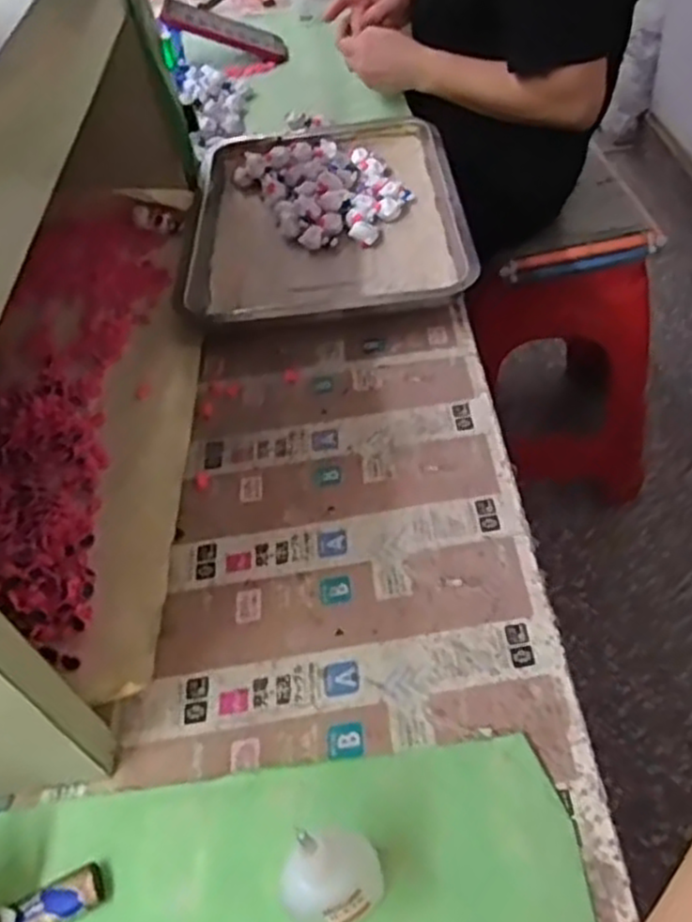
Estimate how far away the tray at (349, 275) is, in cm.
73.8
